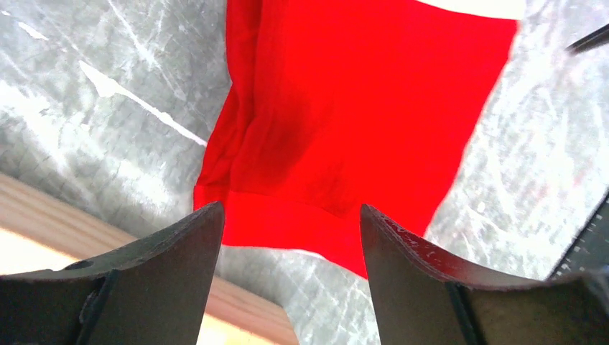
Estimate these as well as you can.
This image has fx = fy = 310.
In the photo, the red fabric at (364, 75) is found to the right of the gripper.
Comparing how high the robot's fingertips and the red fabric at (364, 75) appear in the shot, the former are lower.
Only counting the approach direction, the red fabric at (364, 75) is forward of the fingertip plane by 0.098 meters.
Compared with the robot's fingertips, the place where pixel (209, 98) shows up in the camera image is higher.
